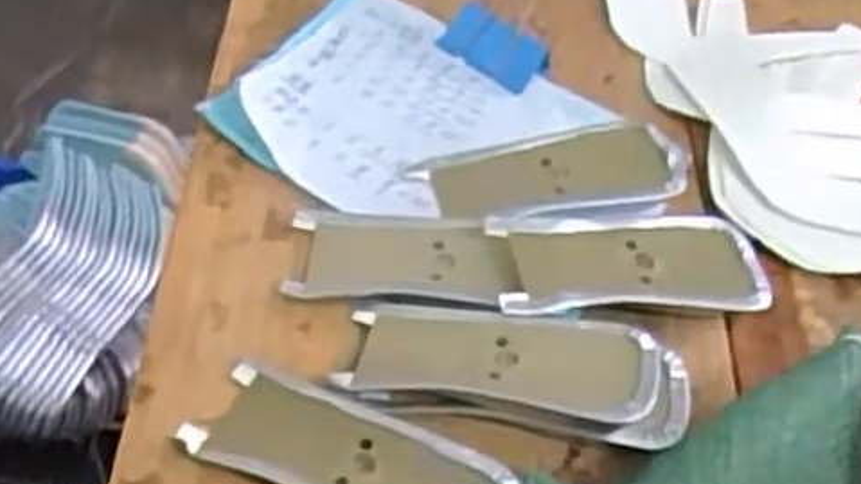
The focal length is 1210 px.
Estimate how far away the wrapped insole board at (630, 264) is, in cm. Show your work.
Endpoints: (512, 264), (761, 264)
Actual size ≈ 10.2 cm
Size in pixels = 761 − 512 = 249 px
Distance = focal length × actual size ÷ size in pixels = 1210 × 10.2 ÷ 249 = 49.6 cm
